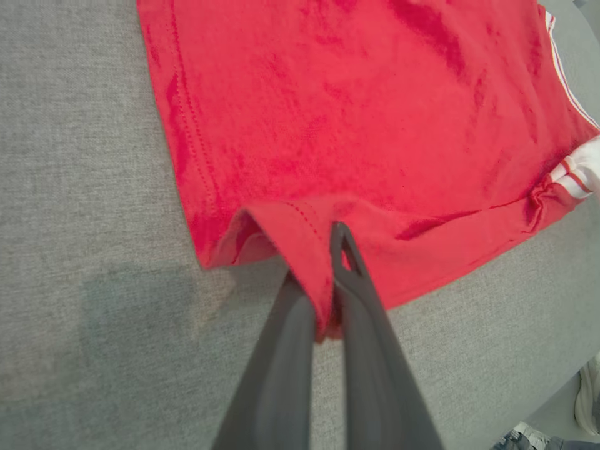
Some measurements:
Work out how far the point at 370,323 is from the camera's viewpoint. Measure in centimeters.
6.9 centimeters.
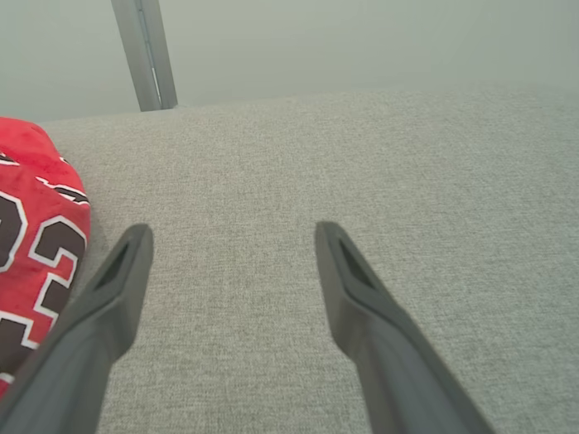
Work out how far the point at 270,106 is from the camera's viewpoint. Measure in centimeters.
41.2 centimeters.
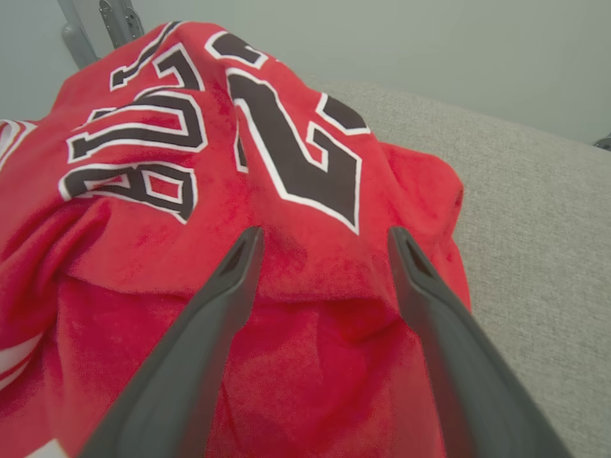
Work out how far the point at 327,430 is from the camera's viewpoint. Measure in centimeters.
8.4 centimeters.
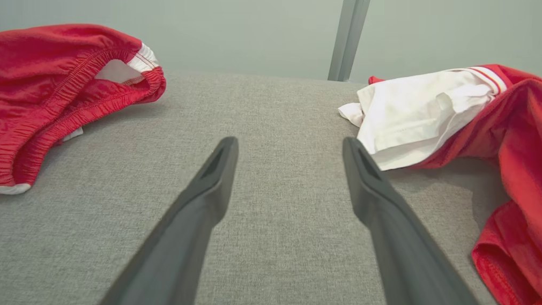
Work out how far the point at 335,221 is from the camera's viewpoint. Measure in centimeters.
21.5 centimeters.
